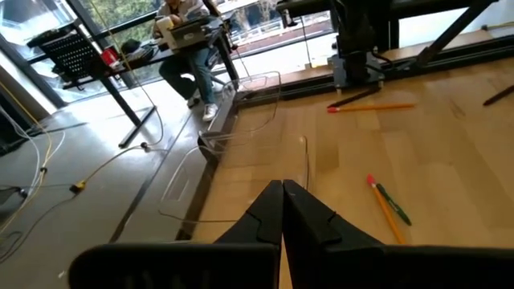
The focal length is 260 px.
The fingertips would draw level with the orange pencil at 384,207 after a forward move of 27cm.
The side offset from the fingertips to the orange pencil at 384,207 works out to 19cm to the right.
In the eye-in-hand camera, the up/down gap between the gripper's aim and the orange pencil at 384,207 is 18cm down.
